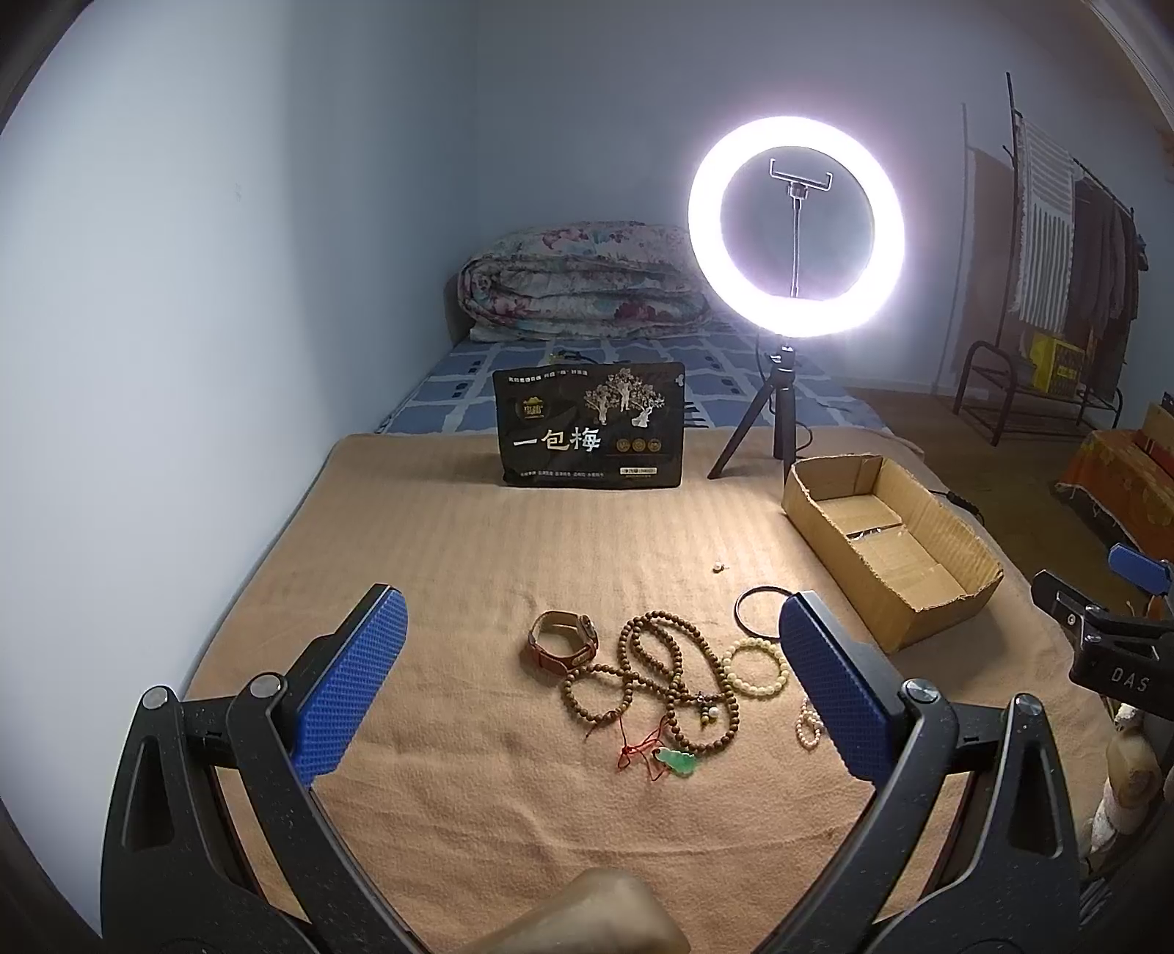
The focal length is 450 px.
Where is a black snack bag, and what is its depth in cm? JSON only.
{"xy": [572, 425], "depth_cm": 57.4}
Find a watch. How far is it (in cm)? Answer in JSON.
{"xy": [577, 627], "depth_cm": 38.8}
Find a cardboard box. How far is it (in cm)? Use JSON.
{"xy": [910, 564], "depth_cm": 41.9}
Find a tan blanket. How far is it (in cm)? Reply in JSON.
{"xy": [470, 796], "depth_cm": 24.8}
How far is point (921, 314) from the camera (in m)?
1.653
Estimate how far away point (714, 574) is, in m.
0.446
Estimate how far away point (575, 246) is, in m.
1.124
